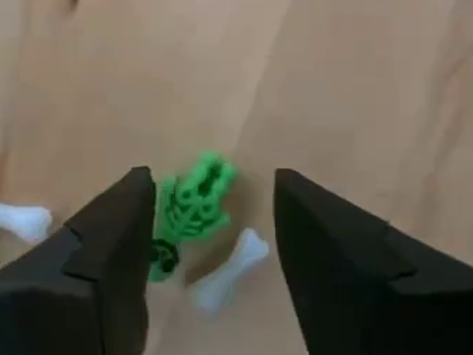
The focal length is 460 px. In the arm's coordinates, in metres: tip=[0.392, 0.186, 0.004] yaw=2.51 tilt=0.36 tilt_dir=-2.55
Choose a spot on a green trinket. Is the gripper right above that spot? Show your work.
Green trinket: at (194, 204)
Where the gripper would land: (218, 192)
Gap right in the picture ~ -0.005 m
Gap up in the picture ~ -0.003 m
Picture right, in the arm's axes = (cos(yaw), sin(yaw)) = (cos(2.51), sin(2.51)) = (-0.807, 0.590)
Picture up, in the arm's axes = (-sin(yaw), cos(yaw)) = (-0.590, -0.807)
Move = gap right * picture right + gap up * picture up = -0.005 * (-0.807, 0.590) + (-0.003) * (-0.590, -0.807) = (0.006, -0.001) m
New position = tip + move = (0.392, 0.186) + (0.006, -0.001) = (0.398, 0.185) m
Distance to move = sqrt(0.006**2 + (-0.001)**2) = 0.006 m
Lined up (within 0.02 m)? 0.006 < 0.02, so yes
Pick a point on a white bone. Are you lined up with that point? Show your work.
White bone: at (228, 271)
Where the gripper would land: (218, 192)
Gap right in the picture ~ 0.005 m
Gap up in the picture ~ -0.024 m
Picture right, in the arm's axes = (cos(yaw), sin(yaw)) = (cos(2.51), sin(2.51)) = (-0.807, 0.590)
Picture up, in the arm's axes = (-sin(yaw), cos(yaw)) = (-0.590, -0.807)
Move = gap right * picture right + gap up * picture up = 0.005 * (-0.807, 0.590) + (-0.024) * (-0.590, -0.807) = (0.010, 0.022) m
New position = tip + move = (0.392, 0.186) + (0.010, 0.022) = (0.402, 0.208) m
Distance to move = sqrt(0.010**2 + 0.022**2) = 0.024 m
Lined up (within 0.02 m)? 0.024 >= 0.02, so no
